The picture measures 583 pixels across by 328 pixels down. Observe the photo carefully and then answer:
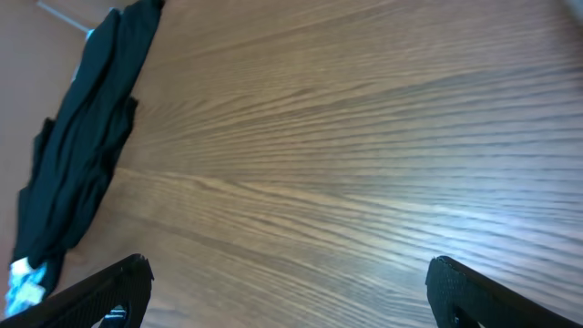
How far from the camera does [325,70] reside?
345mm

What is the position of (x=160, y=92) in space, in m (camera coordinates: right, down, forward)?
(-0.231, -0.127, 0.530)

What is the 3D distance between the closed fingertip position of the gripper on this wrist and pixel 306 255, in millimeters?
200

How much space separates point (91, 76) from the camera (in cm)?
64.2

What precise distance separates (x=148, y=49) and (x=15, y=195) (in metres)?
0.55

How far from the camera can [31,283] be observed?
51.6 cm

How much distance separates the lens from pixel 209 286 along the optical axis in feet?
1.10

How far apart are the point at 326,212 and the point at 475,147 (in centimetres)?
14.0

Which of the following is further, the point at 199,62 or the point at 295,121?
the point at 199,62

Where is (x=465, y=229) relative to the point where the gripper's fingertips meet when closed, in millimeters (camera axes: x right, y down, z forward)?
(135, 16, 129)

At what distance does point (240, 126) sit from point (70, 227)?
0.39 metres

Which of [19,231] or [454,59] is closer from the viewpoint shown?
[454,59]

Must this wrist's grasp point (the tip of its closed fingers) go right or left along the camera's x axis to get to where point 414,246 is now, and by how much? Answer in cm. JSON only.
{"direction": "right", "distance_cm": 10.2}

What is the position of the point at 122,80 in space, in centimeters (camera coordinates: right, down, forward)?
(-34.2, -16.9, 60.3)

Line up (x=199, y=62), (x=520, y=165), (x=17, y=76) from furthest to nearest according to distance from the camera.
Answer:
(x=17, y=76) → (x=199, y=62) → (x=520, y=165)

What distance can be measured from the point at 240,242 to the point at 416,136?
215mm

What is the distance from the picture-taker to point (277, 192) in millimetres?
327

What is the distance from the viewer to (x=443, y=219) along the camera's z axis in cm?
23.4

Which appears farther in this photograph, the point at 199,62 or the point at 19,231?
the point at 19,231

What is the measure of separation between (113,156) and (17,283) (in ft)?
0.94

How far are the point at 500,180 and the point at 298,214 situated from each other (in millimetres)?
177

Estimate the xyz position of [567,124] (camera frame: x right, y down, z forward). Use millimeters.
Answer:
(200, -28, 210)

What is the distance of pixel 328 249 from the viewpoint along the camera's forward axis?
27.6 cm

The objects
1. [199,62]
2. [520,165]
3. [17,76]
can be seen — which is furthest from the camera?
[17,76]

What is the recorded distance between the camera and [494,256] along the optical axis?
0.686 feet

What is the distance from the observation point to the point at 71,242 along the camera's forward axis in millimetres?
519

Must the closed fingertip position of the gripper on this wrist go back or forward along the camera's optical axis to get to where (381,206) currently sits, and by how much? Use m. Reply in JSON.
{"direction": "forward", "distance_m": 0.168}
